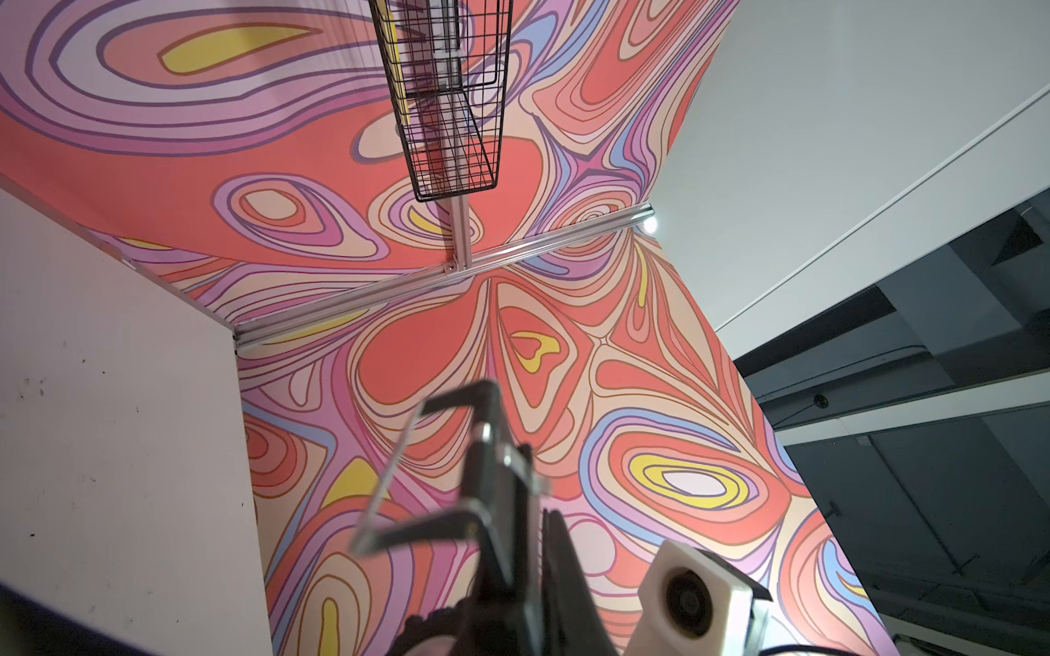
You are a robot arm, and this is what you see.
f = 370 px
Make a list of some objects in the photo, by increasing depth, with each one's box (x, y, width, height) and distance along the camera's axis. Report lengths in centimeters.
white camera: [624, 541, 148, 115], 14.9 cm
black wire basket: [370, 0, 142, 202], 42.3 cm
metal rail: [444, 195, 28, 76], 65.1 cm
metal rail: [235, 203, 420, 147], 70.8 cm

